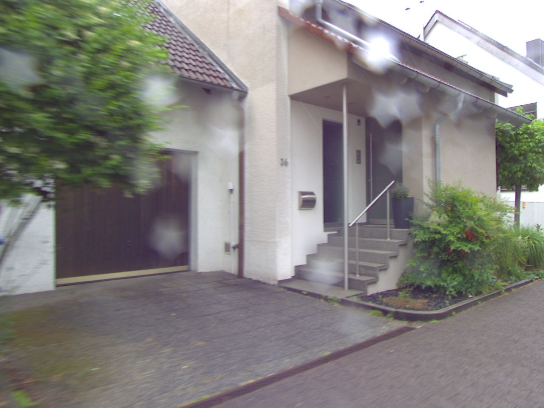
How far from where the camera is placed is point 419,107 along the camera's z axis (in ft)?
25.6

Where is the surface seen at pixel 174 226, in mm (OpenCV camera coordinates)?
(-1898, 420, 8027)

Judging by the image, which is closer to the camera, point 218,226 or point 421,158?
point 421,158

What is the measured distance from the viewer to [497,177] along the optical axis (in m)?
10.8

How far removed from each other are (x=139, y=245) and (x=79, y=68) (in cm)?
521

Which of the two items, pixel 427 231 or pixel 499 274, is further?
pixel 499 274

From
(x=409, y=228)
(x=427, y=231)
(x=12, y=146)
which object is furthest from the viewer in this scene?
(x=409, y=228)

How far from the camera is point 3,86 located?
8.21 ft

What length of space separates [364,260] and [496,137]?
253 inches

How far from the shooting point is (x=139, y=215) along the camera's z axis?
298 inches

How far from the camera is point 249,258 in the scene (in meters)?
7.71

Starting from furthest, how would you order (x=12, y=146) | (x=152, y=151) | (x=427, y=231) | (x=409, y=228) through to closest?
(x=152, y=151) > (x=409, y=228) > (x=427, y=231) > (x=12, y=146)

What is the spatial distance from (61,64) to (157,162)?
532 centimetres

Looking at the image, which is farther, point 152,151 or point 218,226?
point 218,226

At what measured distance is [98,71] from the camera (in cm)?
285

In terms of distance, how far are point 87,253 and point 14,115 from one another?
4.98m

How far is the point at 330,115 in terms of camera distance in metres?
8.24

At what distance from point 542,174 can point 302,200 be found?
6854mm

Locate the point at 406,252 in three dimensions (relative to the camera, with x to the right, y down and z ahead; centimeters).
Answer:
(237, 82, 724)

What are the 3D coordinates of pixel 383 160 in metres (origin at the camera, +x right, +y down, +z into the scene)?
(2.36, -0.88, 8.70)

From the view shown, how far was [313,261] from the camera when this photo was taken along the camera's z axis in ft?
25.3

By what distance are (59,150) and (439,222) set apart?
5812 mm

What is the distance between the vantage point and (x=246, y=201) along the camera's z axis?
25.5ft
